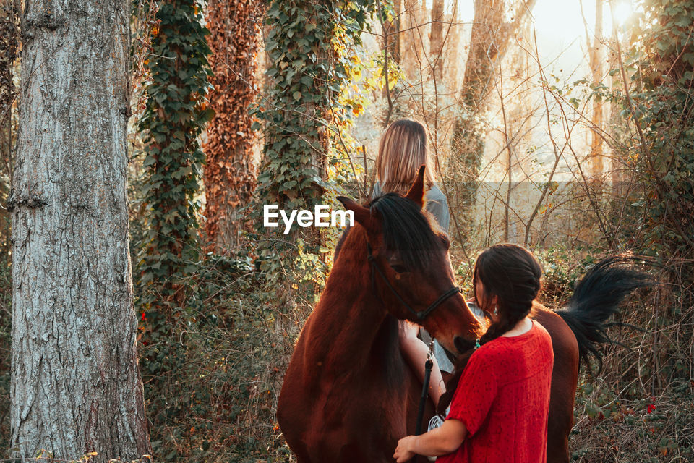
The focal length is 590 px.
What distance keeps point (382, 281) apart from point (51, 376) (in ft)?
6.52

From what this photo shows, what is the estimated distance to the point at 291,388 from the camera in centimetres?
335

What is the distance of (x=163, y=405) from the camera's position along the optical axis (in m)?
6.54

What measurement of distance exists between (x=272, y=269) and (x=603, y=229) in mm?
3816

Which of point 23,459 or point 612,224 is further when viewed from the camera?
point 612,224

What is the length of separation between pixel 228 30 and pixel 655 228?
28.7ft

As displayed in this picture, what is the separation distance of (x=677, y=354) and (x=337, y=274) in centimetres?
401

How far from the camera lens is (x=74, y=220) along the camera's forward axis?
3.44 m

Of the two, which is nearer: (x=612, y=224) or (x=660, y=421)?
(x=660, y=421)

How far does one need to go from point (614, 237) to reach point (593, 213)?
1.87 ft

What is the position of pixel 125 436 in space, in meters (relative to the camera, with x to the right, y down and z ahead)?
(-1.28, 1.19, 3.56)

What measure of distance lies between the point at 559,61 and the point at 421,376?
6.76m

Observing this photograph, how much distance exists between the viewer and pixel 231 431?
224 inches

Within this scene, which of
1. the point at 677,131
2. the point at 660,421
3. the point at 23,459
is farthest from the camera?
the point at 677,131

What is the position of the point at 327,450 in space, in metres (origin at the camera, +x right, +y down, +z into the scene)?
(-0.10, 1.12, 3.08)

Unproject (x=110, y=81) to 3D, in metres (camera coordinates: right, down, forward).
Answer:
(-1.39, -0.89, 3.56)

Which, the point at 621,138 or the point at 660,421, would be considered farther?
the point at 621,138

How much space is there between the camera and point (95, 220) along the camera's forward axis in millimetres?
3491

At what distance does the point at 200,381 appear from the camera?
20.9ft

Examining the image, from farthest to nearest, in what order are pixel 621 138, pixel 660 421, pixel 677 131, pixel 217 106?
pixel 217 106 → pixel 621 138 → pixel 677 131 → pixel 660 421

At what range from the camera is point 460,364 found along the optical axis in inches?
94.1

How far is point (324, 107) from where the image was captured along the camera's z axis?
7.42 meters

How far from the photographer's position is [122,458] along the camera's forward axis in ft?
11.6
